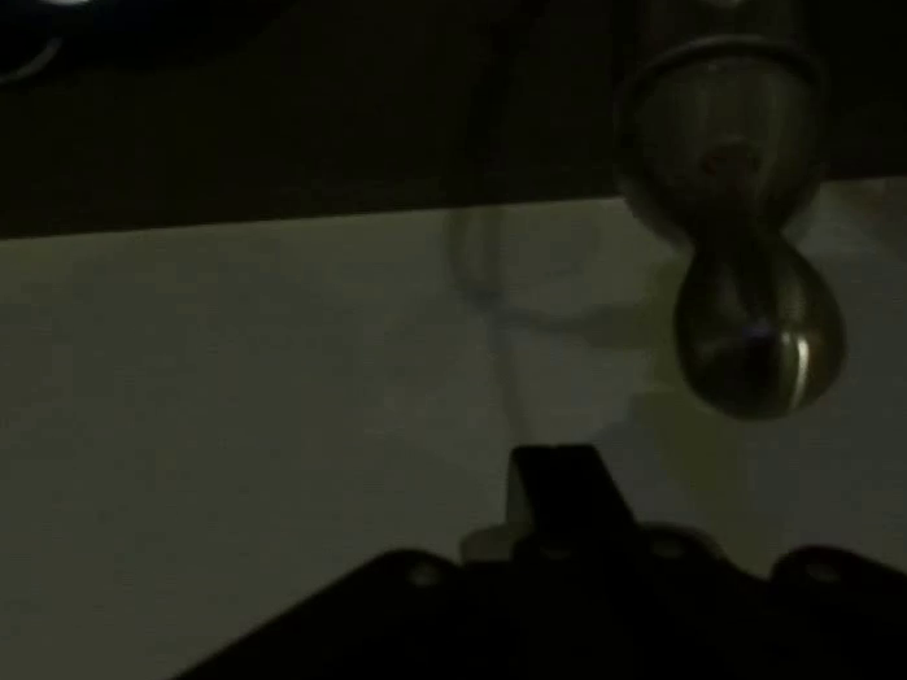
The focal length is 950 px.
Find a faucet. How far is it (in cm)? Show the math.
Pixel: (722, 72)
Edges: (622, 190), (821, 174)
Apparent span = √((821 - 622)² + (190 - 174)²) = 200 px
Physical span ≈ 4.4 cm
Depth = focal length × physical span / apparent span = 950 × 4.4 / 200 = 20.9 cm
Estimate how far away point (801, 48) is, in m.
0.21
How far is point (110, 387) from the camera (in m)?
0.38
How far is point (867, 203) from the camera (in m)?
0.32
